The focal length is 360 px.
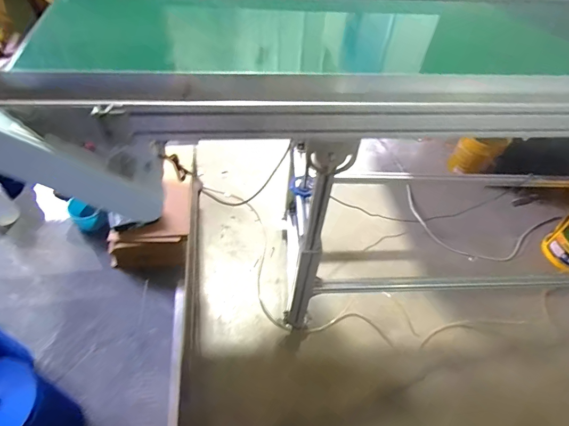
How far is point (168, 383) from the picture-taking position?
0.92 m

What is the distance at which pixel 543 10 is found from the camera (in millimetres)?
1539

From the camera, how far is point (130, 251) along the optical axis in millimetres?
1112

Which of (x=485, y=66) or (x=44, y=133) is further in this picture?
(x=485, y=66)

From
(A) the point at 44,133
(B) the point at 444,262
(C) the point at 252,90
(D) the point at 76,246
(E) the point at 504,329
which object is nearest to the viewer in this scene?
(A) the point at 44,133

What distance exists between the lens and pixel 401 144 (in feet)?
7.74

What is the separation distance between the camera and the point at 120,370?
3.104ft

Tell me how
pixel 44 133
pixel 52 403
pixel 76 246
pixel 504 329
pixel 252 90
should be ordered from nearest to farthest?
pixel 44 133 → pixel 52 403 → pixel 76 246 → pixel 252 90 → pixel 504 329

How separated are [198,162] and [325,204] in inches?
48.91

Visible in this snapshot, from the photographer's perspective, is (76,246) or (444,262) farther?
(444,262)

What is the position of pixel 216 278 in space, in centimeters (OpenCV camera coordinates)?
(-31.3, 30.3, 165.9)

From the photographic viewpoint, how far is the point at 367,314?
1575 mm

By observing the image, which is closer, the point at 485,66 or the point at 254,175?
the point at 485,66

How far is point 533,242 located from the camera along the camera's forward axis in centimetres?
189.1

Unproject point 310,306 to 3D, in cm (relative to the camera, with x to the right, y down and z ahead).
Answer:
(11.6, 41.0, 156.0)

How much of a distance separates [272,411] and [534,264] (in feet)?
4.94

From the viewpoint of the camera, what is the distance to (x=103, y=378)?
927 mm

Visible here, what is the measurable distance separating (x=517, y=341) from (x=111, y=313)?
1.68 metres

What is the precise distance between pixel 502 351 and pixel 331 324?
0.80 metres

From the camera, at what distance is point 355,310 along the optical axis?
1.57 metres

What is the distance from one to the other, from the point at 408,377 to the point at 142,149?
1.29 m

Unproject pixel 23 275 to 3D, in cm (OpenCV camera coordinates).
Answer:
(-81.1, 19.8, 113.0)

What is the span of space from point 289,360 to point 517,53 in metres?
1.64
